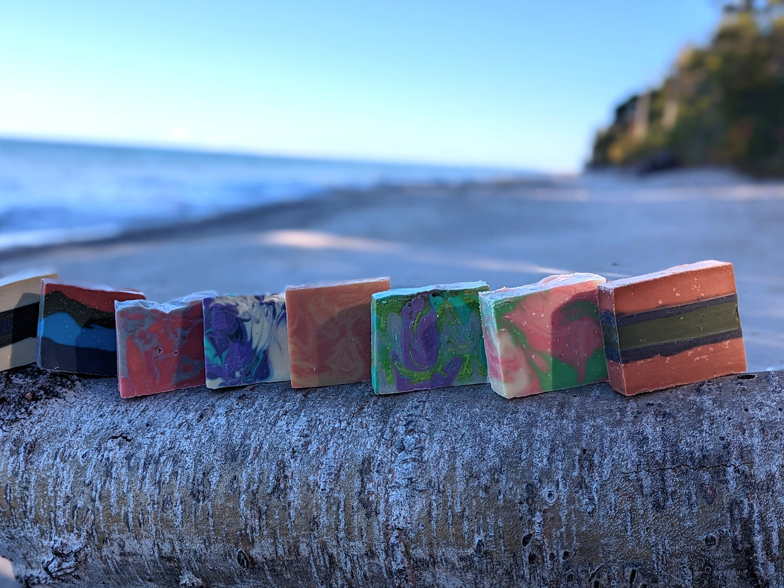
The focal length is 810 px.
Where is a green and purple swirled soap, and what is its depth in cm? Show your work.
Location: (427, 338)
Endpoints: (373, 364), (488, 288)
Span in the image = √((488 − 373)² + (364 − 288)²) = 138 px
True span ≈ 9.1 cm
Distance from the camera = focal length × true span ÷ span in the image = 810 × 9.1 ÷ 138 = 53.4 cm
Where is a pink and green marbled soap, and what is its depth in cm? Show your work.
Location: (544, 335)
Endpoints: (488, 367), (605, 280)
Span in the image = √((605 − 488)² + (367 − 280)²) = 146 px
True span ≈ 9.0 cm
Distance from the camera = focal length × true span ÷ span in the image = 810 × 9.0 ÷ 146 = 49.9 cm
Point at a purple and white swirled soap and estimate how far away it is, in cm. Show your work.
Location: (245, 339)
Endpoints: (236, 386), (252, 296)
Span in the image = √((252 − 236)² + (386 − 296)²) = 91 px
True span ≈ 6.4 cm
Distance from the camera = focal length × true span ÷ span in the image = 810 × 6.4 ÷ 91 = 57.0 cm
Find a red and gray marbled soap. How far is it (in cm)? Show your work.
Location: (160, 345)
Endpoints: (126, 398), (196, 292)
Span in the image = √((196 − 126)² + (398 − 292)²) = 127 px
True span ≈ 8.9 cm
Distance from the camera = focal length × true span ÷ span in the image = 810 × 8.9 ÷ 127 = 56.8 cm
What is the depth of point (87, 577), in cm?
55.0
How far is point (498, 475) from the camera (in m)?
0.461
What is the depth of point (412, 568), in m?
0.476
